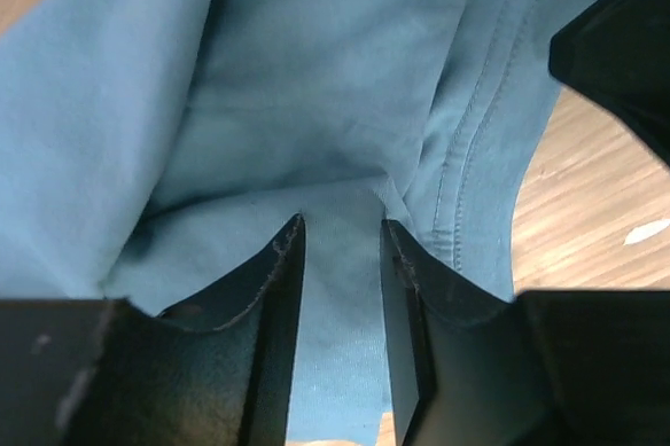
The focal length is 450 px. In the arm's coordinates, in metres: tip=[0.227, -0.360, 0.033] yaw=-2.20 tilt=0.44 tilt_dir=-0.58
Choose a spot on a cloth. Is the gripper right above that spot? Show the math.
Cloth: pixel (261, 59)
Spot straight below the gripper: (345, 225)
Offset right in the picture ≈ -0.026 m
Offset up in the picture ≈ 0.054 m
Picture right, in the arm's axes = (cos(yaw), sin(yaw)) = (cos(-2.20), sin(-2.20)) = (-0.589, -0.808)
Picture up, in the arm's axes = (-sin(yaw), cos(yaw)) = (0.808, -0.589)
Move = offset right · picture right + offset up · picture up = -0.026 · (-0.589, -0.808) + 0.054 · (0.808, -0.589) = (0.059, -0.011) m
Target = tip + move = (0.227, -0.360) + (0.059, -0.011) = (0.286, -0.371) m
Distance to move = √(0.059² + (-0.011)²) = 0.060 m
Lined up (within 0.02 m)? 0.060 ≥ 0.02, so no
